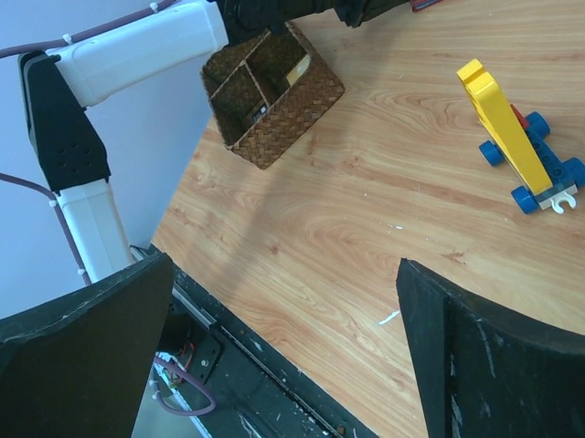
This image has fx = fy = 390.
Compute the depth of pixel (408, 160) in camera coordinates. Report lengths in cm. 48.4
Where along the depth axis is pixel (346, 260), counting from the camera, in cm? 49.5
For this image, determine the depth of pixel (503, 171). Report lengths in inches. 15.9
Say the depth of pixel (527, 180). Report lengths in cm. 32.2
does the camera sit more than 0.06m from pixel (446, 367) Yes.
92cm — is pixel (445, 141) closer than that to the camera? Yes.
